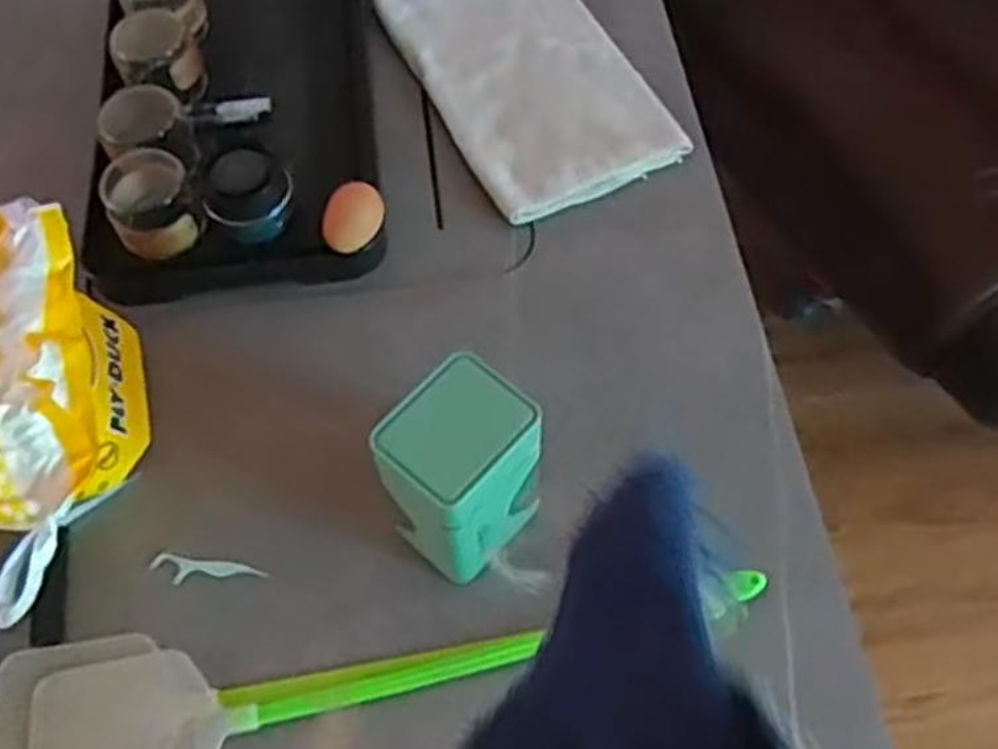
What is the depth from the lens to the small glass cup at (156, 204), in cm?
81.0
